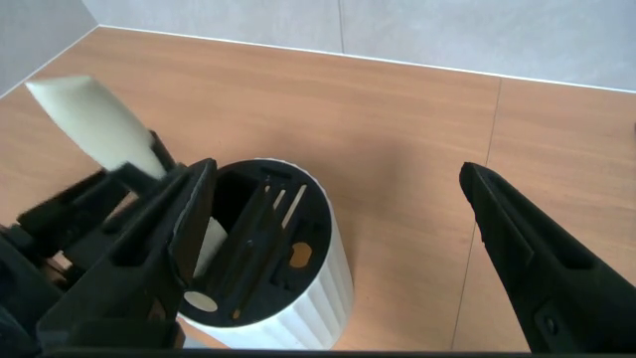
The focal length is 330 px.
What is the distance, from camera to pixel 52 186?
642 mm

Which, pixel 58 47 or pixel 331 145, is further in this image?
pixel 58 47

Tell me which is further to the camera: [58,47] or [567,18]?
[58,47]

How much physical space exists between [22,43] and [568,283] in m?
1.160

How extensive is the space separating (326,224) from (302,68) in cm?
56.1

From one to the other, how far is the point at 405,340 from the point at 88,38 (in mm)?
1138

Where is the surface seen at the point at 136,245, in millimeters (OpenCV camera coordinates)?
(-48, 18, 86)

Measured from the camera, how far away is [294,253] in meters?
0.259

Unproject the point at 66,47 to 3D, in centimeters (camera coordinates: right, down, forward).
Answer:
(-70.3, -37.0, 91.0)

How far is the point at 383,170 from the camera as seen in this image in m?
0.544

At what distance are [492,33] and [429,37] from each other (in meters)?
0.104

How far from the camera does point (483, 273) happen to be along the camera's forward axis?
424mm

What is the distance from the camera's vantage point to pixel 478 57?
595 millimetres

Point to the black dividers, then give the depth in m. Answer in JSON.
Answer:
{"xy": [263, 234], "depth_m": 0.269}

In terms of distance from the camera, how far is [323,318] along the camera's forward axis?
0.292 metres

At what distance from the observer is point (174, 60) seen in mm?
868

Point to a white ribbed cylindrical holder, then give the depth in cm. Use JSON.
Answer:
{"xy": [313, 288], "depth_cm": 24.8}

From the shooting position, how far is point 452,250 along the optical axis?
1.473 ft

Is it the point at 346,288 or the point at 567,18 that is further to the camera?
the point at 567,18
